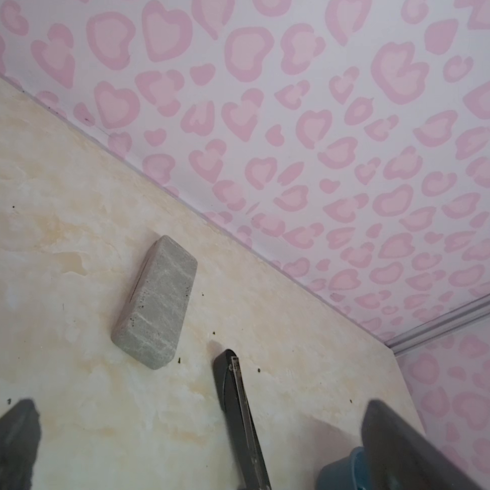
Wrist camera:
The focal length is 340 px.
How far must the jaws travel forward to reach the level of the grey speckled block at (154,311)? 9.5in ahead.
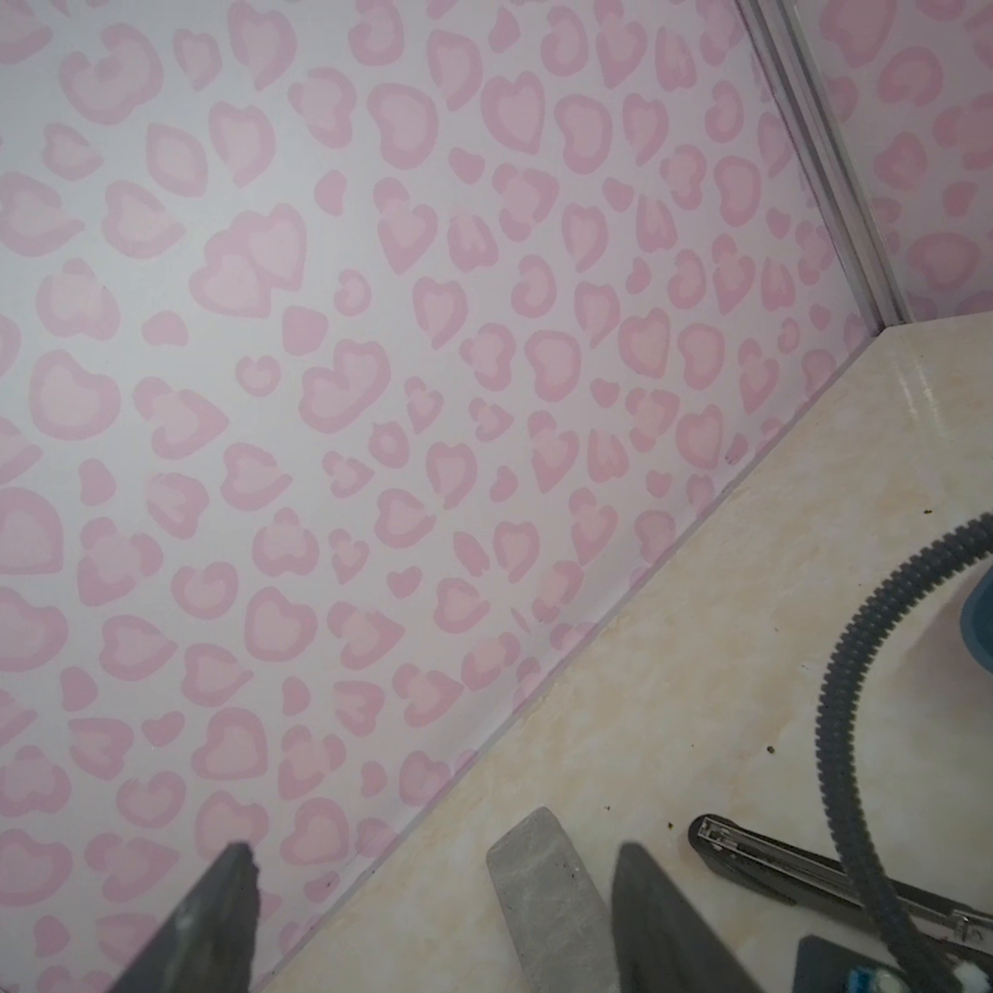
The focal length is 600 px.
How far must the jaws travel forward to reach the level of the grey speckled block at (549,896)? 8.3in ahead.
